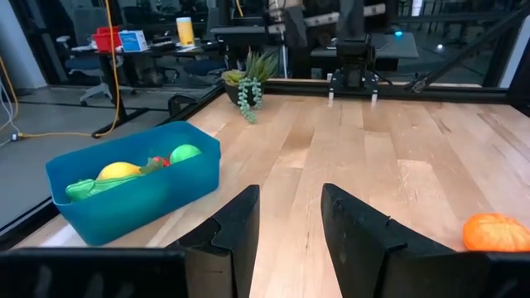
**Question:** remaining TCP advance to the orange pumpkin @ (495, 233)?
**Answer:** 105 mm

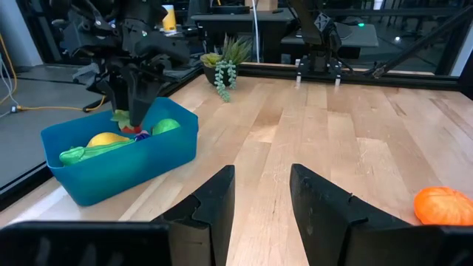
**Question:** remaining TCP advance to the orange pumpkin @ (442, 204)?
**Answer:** 105 mm

